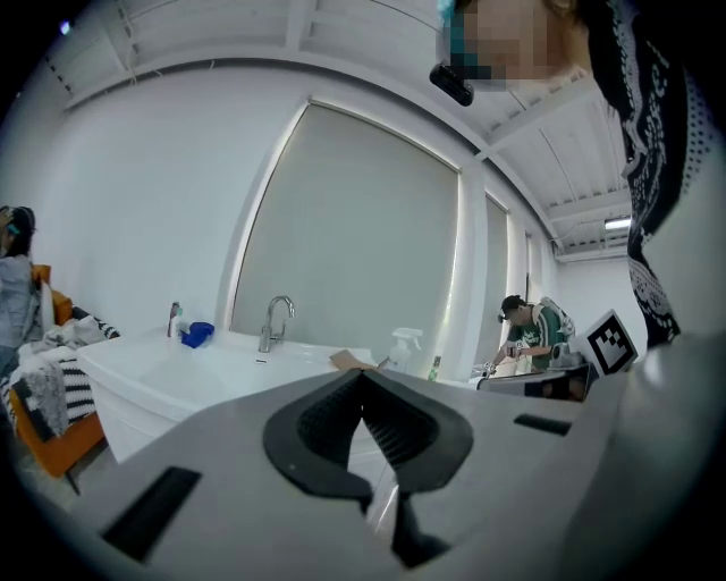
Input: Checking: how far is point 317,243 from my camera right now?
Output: 100 centimeters
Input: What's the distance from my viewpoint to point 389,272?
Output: 118 centimeters
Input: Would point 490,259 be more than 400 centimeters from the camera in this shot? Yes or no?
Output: No
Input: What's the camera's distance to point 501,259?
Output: 176 centimeters
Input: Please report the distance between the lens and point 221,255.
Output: 66 centimeters
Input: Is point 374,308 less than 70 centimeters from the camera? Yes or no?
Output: No
